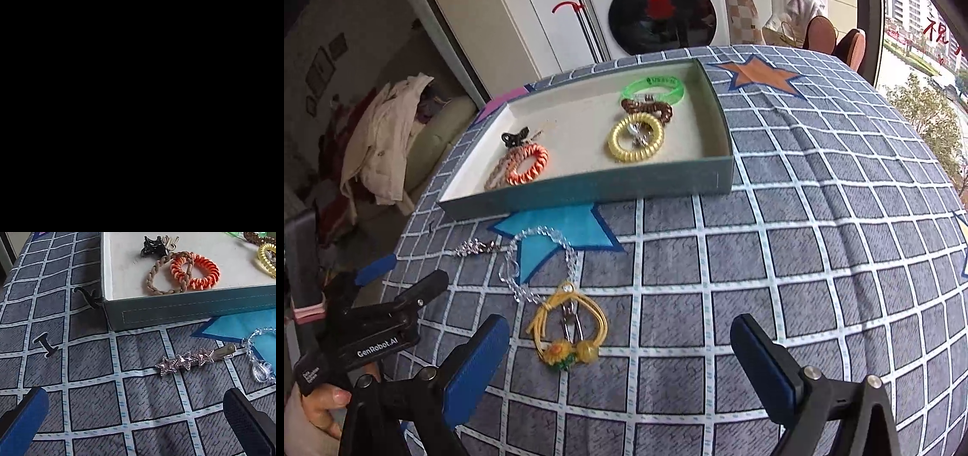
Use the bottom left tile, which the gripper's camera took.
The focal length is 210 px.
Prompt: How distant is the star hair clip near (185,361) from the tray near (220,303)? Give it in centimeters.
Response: 6 centimeters.

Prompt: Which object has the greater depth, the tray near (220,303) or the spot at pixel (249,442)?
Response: The tray near (220,303).

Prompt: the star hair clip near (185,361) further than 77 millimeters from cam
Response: Yes.

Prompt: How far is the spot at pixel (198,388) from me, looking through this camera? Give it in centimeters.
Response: 14 centimeters.

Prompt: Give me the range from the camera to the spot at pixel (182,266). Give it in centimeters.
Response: 22 centimeters.

